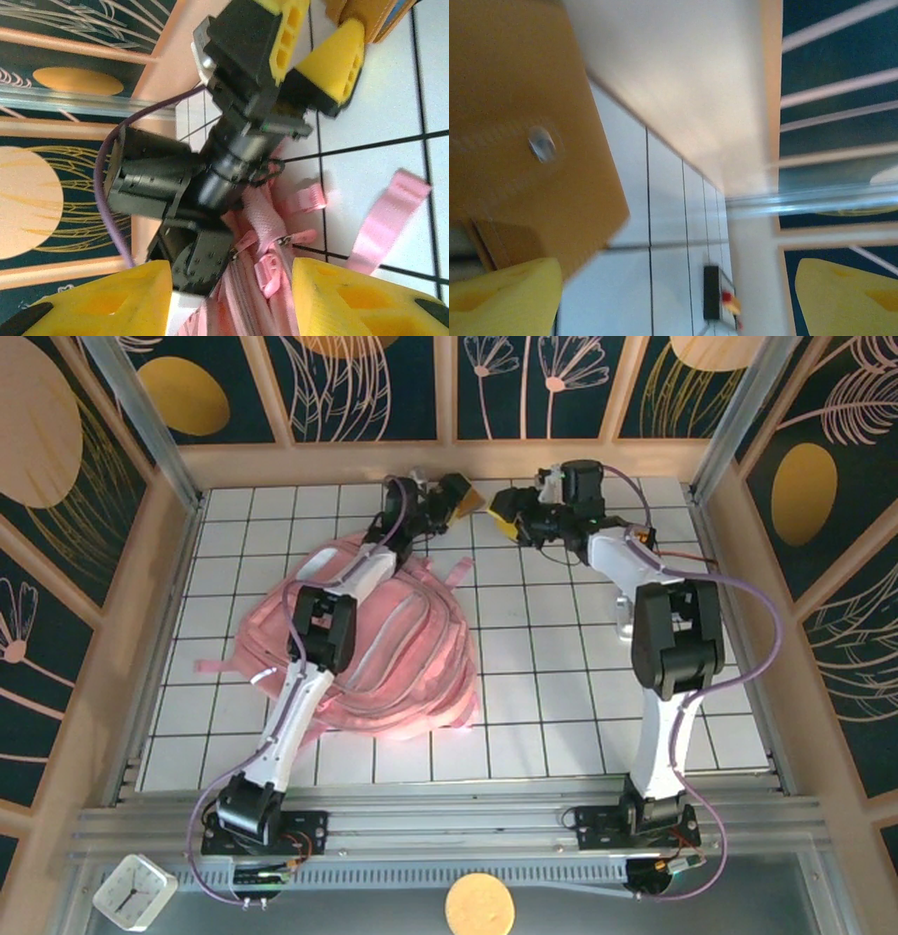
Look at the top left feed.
How far ahead along the tool axis is the pink strap seen at (382,218) from the TCP (centimetres)?
Answer:
Around 11.2cm to go.
Which way should the end effector shift to line up with the pink strap seen at (382,218), left or right?
Answer:
Right, no doubt.
